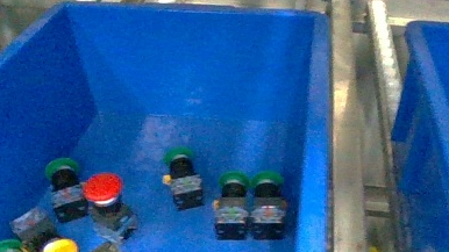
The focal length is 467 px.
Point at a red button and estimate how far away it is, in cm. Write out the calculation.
Pixel: (104, 187)
Opposite edges: (82, 189), (121, 189)
Apparent span = 121 - 82 = 39 px
Real span ≈ 4.1 cm
Distance from the camera = focal length * real span / apparent span = 467 * 4.1 / 39 = 49.1 cm
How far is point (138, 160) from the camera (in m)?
0.632
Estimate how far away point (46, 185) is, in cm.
58.6
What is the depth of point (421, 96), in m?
0.508
